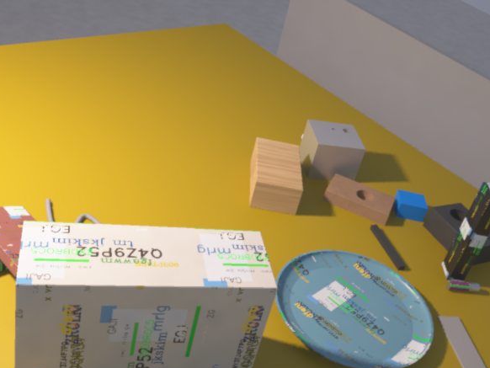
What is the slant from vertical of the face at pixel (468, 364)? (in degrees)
89

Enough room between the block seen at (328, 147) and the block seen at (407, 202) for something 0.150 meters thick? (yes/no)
no

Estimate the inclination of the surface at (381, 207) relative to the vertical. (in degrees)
88

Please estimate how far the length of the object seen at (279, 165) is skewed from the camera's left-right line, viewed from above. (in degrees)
89

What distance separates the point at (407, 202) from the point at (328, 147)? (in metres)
0.161

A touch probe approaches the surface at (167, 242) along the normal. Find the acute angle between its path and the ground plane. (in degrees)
90

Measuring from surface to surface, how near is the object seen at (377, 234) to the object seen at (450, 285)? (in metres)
0.065

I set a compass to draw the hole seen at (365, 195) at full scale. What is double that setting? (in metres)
0.031

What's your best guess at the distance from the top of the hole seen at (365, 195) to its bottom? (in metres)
0.014

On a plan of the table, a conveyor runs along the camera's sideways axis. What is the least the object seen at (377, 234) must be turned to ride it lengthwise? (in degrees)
72

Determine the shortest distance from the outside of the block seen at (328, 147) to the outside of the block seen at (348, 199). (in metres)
0.009

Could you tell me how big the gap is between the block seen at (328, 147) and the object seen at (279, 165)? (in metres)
0.024

